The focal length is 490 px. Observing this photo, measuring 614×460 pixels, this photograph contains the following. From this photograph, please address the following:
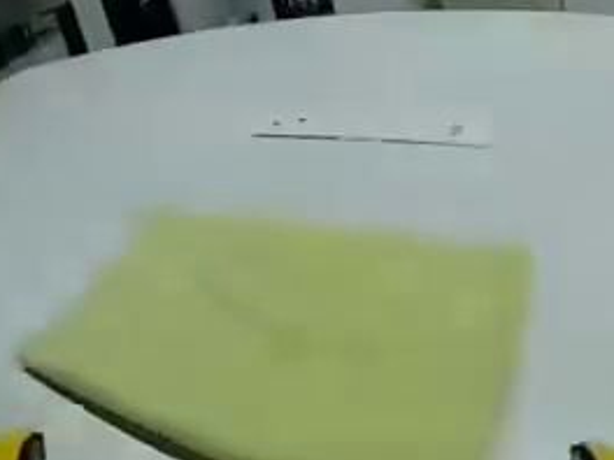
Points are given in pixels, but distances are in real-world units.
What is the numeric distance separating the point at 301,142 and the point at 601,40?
58.6 cm

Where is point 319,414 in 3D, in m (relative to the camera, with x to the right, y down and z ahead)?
(0.008, 0.110, 0.278)

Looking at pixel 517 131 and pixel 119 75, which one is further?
pixel 119 75

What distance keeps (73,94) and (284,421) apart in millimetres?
1086

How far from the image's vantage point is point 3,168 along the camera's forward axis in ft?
2.542

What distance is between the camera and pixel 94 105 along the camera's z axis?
3.082 feet

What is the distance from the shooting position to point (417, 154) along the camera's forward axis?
504mm

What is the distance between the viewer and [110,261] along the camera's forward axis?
0.453 metres

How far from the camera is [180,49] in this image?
3.836 ft

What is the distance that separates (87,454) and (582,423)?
1.008 feet

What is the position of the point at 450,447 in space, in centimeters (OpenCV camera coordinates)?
(7.8, 11.9, 24.2)

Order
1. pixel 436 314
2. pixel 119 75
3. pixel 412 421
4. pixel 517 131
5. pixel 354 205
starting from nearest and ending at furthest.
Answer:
pixel 412 421, pixel 436 314, pixel 354 205, pixel 517 131, pixel 119 75

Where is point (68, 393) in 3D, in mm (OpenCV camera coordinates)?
(-179, 125, 325)

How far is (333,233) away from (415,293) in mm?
104

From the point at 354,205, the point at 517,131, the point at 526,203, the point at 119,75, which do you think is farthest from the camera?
the point at 119,75

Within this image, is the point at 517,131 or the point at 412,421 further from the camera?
the point at 517,131

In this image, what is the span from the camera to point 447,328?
0.307 metres

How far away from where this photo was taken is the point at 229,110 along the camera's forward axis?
28.21 inches

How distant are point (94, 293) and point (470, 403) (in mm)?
330

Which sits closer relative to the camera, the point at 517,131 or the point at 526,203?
the point at 526,203

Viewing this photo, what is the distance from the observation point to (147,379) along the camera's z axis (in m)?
0.324

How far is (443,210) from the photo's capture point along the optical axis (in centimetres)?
41.7

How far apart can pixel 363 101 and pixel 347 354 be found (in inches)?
16.61
